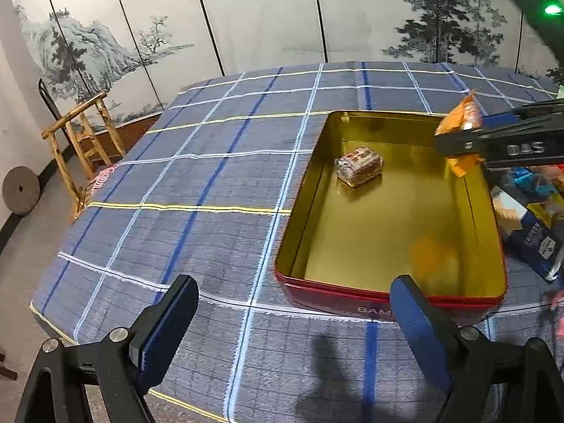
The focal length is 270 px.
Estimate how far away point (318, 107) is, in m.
0.45
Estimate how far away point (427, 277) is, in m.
0.21
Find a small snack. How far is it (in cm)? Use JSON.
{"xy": [358, 166], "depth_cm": 28.7}
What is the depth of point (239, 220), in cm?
29.3
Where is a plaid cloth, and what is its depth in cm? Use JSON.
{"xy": [199, 200], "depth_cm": 33.0}
